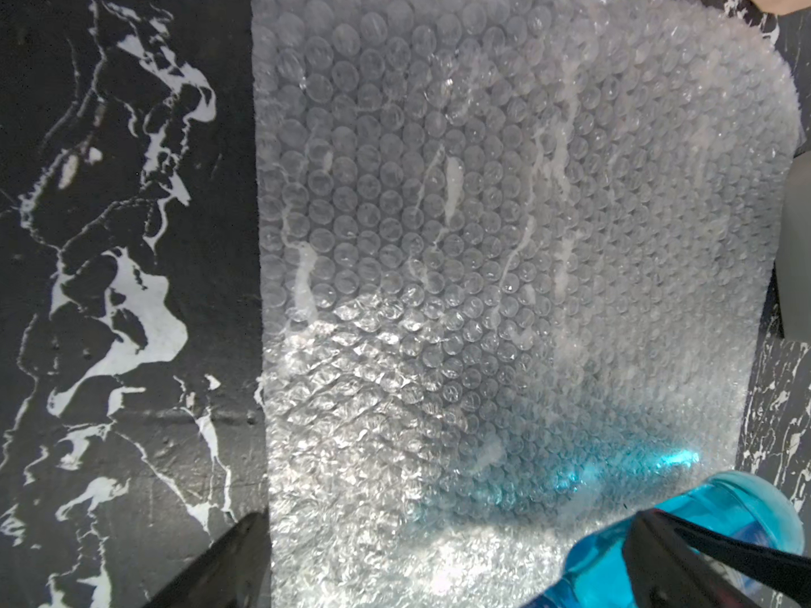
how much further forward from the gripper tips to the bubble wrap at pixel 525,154 12.8 cm
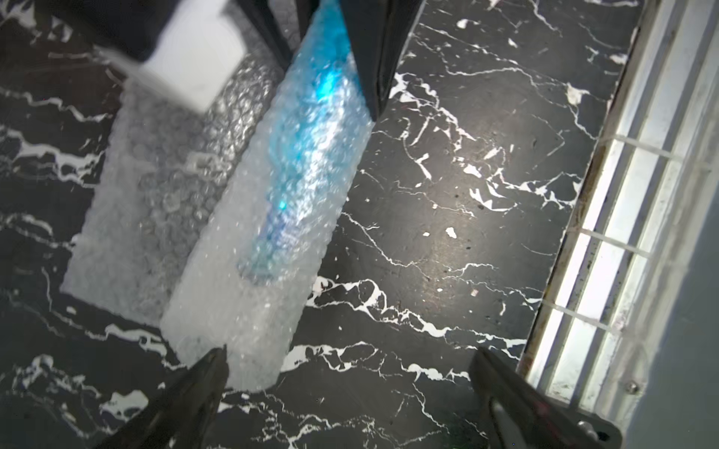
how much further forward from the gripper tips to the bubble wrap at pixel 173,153 13.6 cm
